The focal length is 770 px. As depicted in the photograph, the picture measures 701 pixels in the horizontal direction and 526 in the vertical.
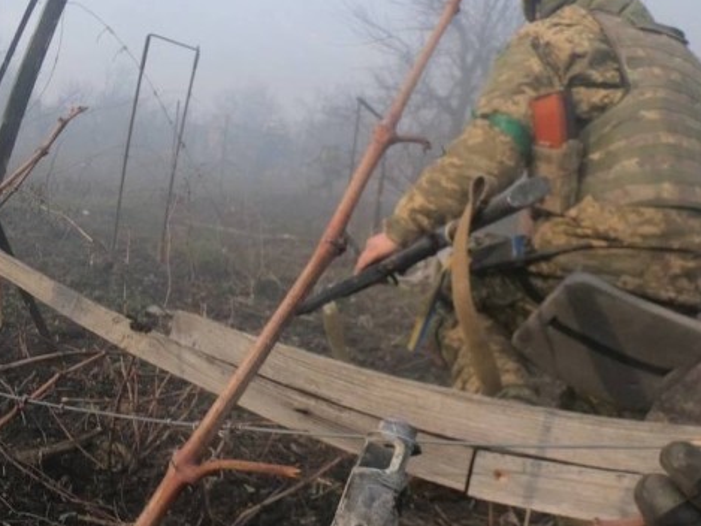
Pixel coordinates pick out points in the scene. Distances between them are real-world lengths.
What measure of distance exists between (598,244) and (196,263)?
165 inches

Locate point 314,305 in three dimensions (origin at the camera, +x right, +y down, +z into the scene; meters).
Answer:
(-0.11, 0.13, 2.38)

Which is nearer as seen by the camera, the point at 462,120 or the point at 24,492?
the point at 24,492

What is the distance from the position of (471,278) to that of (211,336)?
41.4 inches

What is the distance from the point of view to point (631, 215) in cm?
230

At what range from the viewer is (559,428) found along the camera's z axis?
148cm

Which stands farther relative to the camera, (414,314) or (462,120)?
(462,120)

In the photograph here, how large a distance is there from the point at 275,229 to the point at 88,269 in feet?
22.5

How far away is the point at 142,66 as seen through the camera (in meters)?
4.10

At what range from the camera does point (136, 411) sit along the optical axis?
2.49m

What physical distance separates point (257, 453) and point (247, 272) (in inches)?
136

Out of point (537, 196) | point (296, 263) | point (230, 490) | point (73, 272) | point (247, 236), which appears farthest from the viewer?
point (247, 236)

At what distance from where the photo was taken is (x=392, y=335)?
5.44 meters

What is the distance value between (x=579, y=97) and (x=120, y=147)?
9.66 feet

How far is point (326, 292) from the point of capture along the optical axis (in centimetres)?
242

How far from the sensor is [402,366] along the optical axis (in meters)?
4.68

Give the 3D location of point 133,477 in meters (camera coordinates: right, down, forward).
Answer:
(-0.64, 0.64, 2.38)

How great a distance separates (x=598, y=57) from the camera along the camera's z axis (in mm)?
2446

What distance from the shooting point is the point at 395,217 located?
237cm

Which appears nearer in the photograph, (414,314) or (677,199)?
(677,199)

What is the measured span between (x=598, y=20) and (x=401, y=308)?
4.00 metres

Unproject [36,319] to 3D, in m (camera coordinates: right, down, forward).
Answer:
(-1.16, 0.21, 3.01)

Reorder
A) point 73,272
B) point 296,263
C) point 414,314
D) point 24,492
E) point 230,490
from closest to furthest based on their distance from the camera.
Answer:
point 24,492, point 230,490, point 73,272, point 414,314, point 296,263
